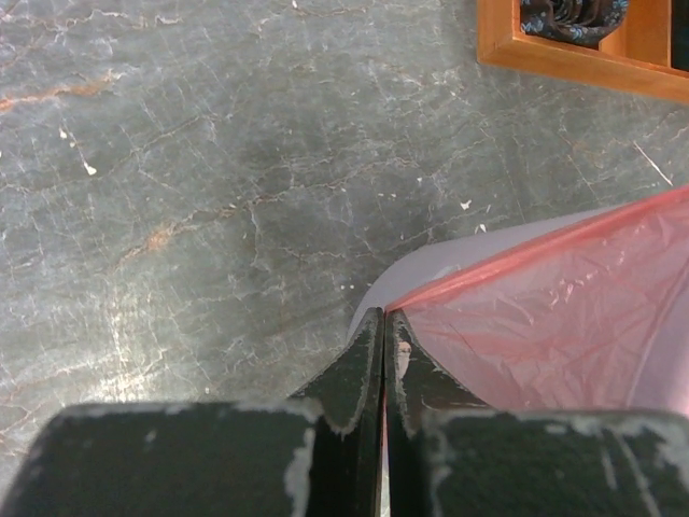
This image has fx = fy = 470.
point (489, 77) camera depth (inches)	15.1
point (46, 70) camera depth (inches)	11.5
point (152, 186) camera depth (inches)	12.2
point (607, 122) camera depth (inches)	16.7
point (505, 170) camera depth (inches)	15.3
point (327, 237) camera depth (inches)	13.5
